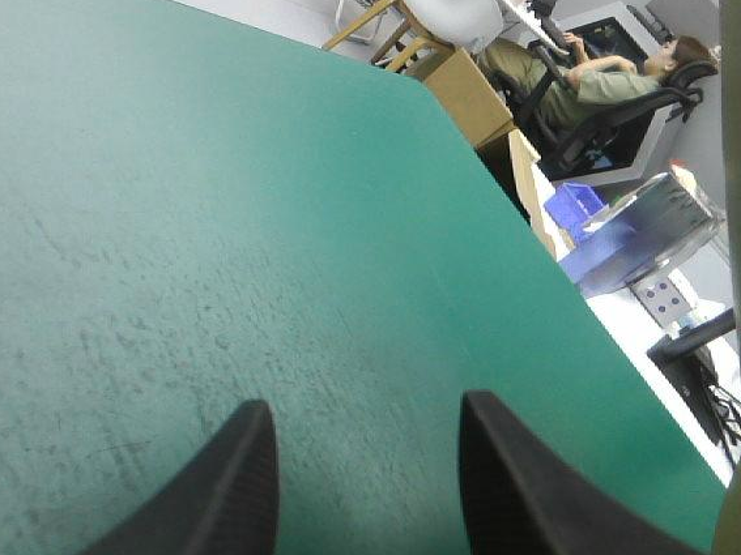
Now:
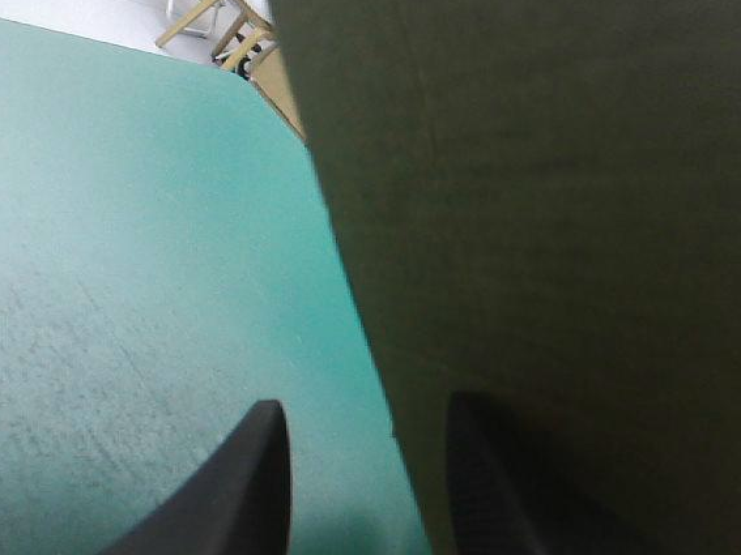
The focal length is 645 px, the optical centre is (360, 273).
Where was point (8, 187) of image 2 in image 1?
[256, 167]
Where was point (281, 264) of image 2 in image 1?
[456, 258]
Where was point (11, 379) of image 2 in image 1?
[264, 320]
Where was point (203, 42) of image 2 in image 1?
[365, 48]
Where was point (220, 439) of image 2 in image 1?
[411, 399]
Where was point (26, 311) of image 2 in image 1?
[272, 269]
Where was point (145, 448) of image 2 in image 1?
[356, 394]
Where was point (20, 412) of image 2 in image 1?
[271, 347]
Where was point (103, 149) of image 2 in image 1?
[319, 142]
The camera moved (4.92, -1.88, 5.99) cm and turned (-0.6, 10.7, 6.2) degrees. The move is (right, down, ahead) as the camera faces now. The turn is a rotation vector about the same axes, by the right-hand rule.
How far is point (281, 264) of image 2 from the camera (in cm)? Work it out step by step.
Match in image 1: (456, 258)
Lens distortion: small
With the camera's turn undone = (456, 258) rotated by (0.6, -10.7, -6.2) degrees = (333, 248)
Shift in x = 333 - 281 = 52 px
Pixels from centre = 333 - 360 = -27 px
Depth = (focal length * move right - pixels from centre * move ahead) / shift = (645 * 4.92 - (-27) * 5.99) / 52 = (3173.4 - (-161.73)) / 52 = 3335.13 / 52 = 64.1 cm
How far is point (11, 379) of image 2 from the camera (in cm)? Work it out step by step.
Match in image 1: (264, 320)
Lens distortion: small
With the camera's turn undone = (264, 320) rotated by (0.6, -10.7, -6.2) degrees = (142, 332)
Shift in x = 142 - 11 = 131 px
Pixels from centre = 142 - 360 = -218 px
Depth = (focal length * move right - pixels from centre * move ahead) / shift = (645 * 4.92 - (-218) * 5.99) / 131 = (3173.4 - (-1305.82)) / 131 = 4479.22 / 131 = 34.2 cm
